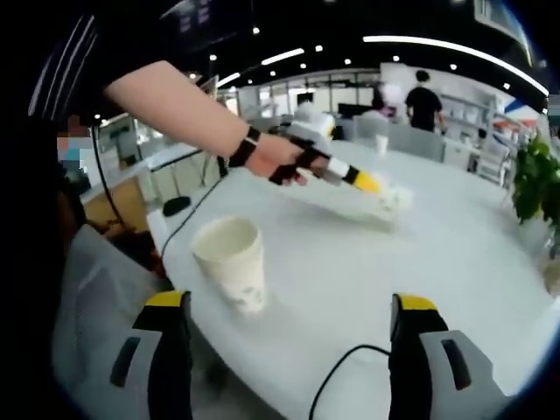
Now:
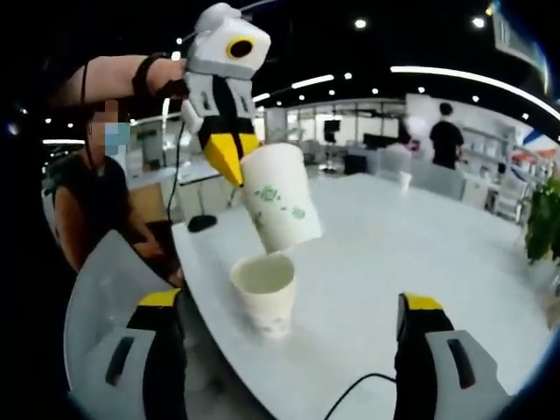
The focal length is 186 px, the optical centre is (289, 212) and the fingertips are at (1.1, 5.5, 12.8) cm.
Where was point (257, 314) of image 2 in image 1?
[225, 285]
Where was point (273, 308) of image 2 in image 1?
[240, 277]
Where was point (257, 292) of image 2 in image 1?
[218, 258]
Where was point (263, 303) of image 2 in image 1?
[227, 271]
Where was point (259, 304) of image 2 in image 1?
[225, 273]
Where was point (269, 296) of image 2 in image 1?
[232, 263]
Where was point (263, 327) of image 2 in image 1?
[236, 300]
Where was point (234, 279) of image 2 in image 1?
[195, 248]
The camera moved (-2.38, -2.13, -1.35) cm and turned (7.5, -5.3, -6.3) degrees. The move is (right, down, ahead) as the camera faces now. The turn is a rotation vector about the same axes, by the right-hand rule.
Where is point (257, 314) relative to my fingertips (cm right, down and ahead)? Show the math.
Match in image 1: (225, 285)
Lens distortion: too large to triangulate
Depth by eye: about 18.3 cm
Right of the camera: about -3.6 cm
Down from the camera: about 11.3 cm
From the fingertips = (right, down, depth) - fingertips = (-3.6, 11.3, 18.3) - (1.1, 5.5, 12.8) = (-4.7, 5.8, 5.5) cm
Would the fingertips close on that exact spot? no
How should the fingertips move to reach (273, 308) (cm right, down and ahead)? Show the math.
Match in image 1: (240, 277)
Lens distortion: too large to triangulate
Depth by eye: about 17.8 cm
Right of the camera: about -1.7 cm
Down from the camera: about 10.1 cm
From the fingertips = (right, down, depth) - fingertips = (-1.7, 10.1, 17.8) - (1.1, 5.5, 12.8) = (-2.8, 4.6, 5.0) cm
Would the fingertips close on that exact spot? no
